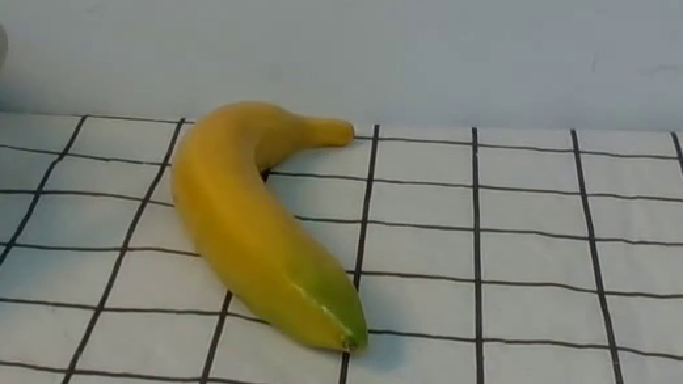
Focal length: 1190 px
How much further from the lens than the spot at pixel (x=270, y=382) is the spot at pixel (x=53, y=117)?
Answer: about 19.1 cm
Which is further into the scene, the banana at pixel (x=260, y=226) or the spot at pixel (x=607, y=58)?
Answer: the spot at pixel (x=607, y=58)
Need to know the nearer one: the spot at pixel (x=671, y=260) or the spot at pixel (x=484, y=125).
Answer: the spot at pixel (x=671, y=260)
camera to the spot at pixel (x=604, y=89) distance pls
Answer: about 59.2 cm
